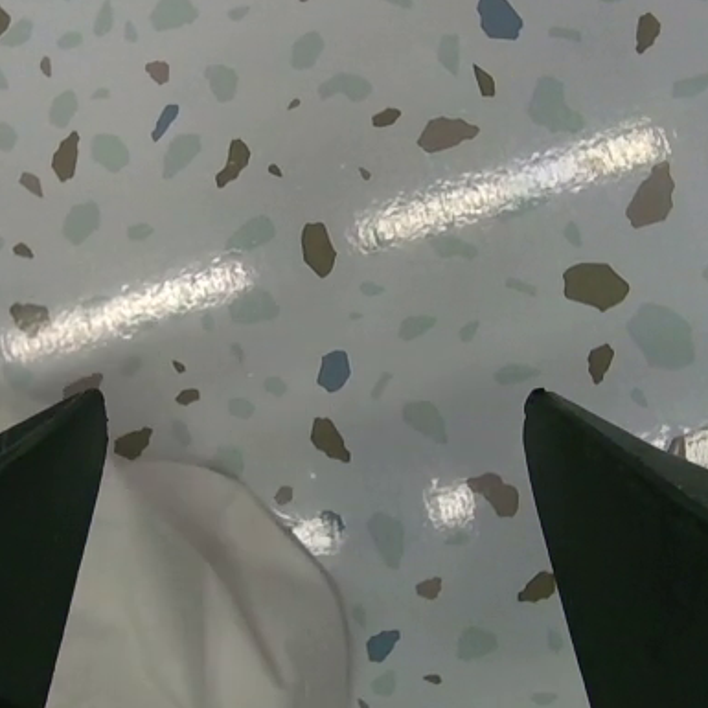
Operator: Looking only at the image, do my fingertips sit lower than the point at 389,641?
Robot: No.
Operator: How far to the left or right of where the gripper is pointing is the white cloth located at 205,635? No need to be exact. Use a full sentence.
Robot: The TCP must translate sideways to align with the white cloth located at 205,635, by 4 cm left.
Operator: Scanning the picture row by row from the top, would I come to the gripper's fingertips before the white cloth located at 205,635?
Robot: Yes.
